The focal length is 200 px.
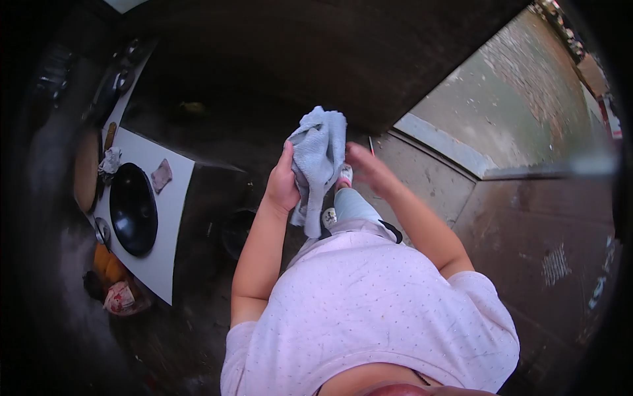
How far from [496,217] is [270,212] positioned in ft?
4.126

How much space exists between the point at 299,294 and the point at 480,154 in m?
1.826

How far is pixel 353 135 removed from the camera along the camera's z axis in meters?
1.265

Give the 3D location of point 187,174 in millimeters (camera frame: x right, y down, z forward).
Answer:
(-482, -67, 614)

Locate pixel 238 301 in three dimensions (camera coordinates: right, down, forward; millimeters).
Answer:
(-150, 198, 311)

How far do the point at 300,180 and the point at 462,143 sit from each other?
1.581 meters

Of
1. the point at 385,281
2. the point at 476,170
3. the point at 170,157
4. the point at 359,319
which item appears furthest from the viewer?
the point at 476,170

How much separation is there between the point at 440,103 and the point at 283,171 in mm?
1595

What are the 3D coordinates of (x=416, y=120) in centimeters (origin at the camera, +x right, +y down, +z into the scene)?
(70.6, -53.8, 130.4)

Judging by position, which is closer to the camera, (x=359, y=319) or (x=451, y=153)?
(x=359, y=319)

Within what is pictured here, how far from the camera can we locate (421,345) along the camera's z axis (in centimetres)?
13.7

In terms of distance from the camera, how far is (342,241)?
0.362m

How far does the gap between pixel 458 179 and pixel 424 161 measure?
1.088ft

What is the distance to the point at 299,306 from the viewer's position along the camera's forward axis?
217mm

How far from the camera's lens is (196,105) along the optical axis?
1.143 m

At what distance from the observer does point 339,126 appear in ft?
1.272

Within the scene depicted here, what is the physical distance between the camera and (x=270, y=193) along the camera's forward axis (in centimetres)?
32.6

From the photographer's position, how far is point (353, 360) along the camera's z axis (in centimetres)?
13.9

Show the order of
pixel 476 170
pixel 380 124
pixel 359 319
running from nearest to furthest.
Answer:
pixel 359 319, pixel 380 124, pixel 476 170

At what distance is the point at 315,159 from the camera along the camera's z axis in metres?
0.324

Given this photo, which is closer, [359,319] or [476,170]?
[359,319]

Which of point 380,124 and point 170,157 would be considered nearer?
point 170,157

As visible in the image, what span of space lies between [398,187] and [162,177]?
2.660 ft
